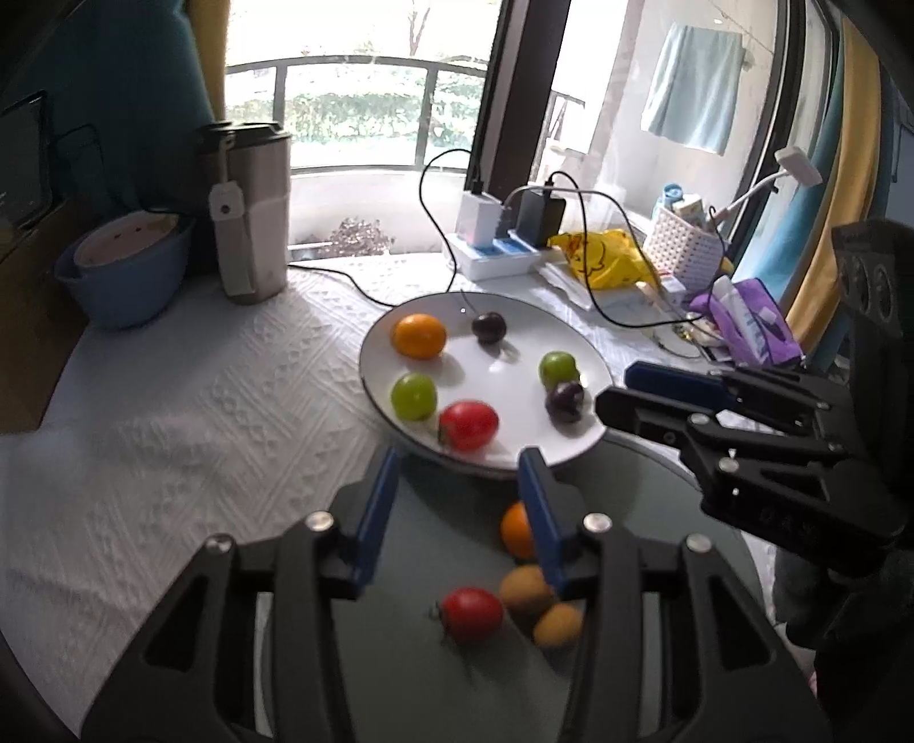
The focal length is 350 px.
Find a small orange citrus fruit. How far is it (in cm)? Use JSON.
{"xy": [419, 336], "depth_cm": 24.6}
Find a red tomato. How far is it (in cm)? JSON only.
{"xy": [469, 424], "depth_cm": 18.9}
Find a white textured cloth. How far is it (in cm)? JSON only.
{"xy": [172, 435], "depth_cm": 17.3}
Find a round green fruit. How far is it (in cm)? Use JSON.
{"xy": [413, 396], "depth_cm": 20.3}
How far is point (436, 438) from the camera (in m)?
0.20
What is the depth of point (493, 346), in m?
0.28
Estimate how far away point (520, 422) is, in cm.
23.0
